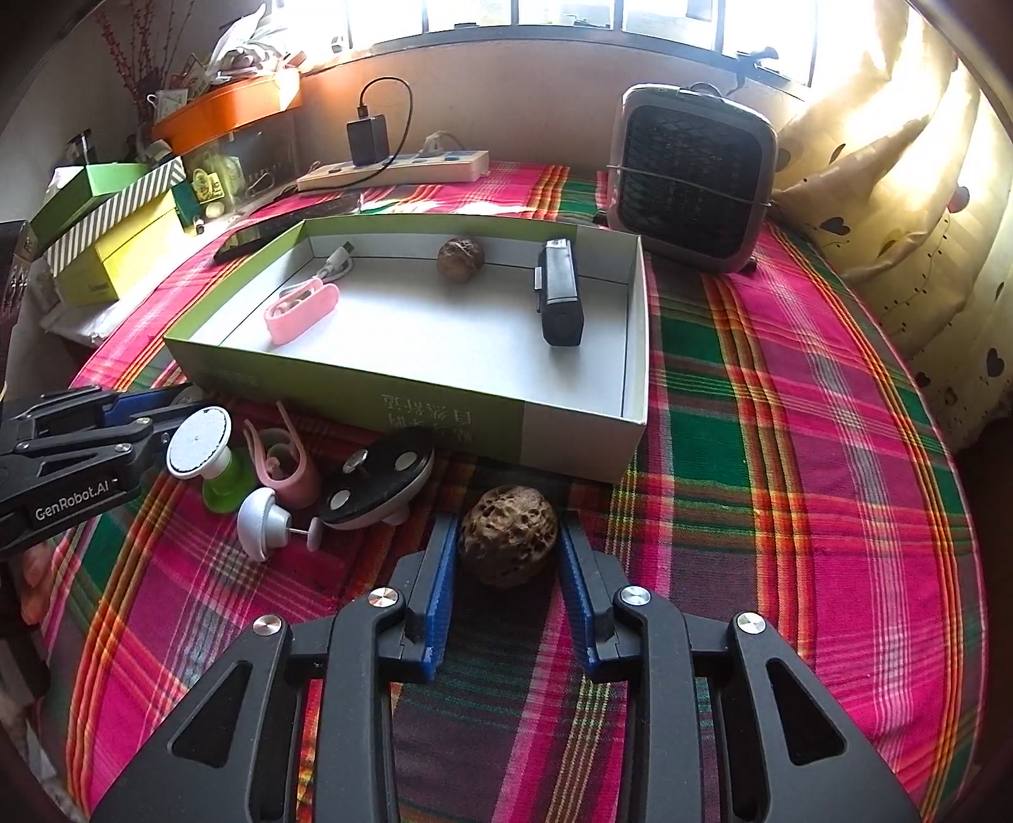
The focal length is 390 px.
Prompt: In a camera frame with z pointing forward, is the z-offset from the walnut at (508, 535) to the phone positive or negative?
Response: Positive.

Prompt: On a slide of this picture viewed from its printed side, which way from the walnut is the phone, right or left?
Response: Left.

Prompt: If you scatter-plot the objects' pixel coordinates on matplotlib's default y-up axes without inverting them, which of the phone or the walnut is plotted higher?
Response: The walnut.

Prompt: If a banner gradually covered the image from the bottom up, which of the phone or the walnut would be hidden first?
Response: The walnut.

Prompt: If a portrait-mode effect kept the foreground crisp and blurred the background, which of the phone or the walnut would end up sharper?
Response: The walnut.

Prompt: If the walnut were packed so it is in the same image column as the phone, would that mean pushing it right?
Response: No.

